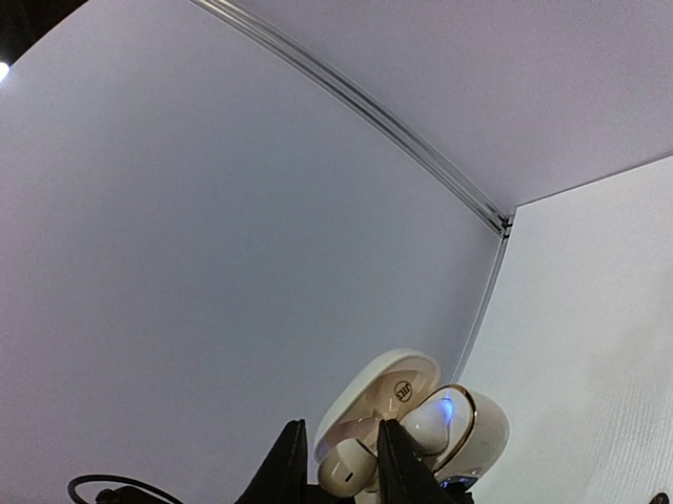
Operator: Camera-to-spot at pixel (x=164, y=80) range?
[A] 49 cm
[B] 88 cm
Robot: A
Operator: Am I right that the spot at pixel (x=348, y=139) is closer to the camera than the spot at pixel (x=500, y=386), or not?
[A] No
[B] Yes
Robot: A
Operator: Could you work out the distance between the spot at pixel (x=563, y=211) and the spot at pixel (x=348, y=139)?
[A] 40 cm
[B] 26 cm
Robot: A
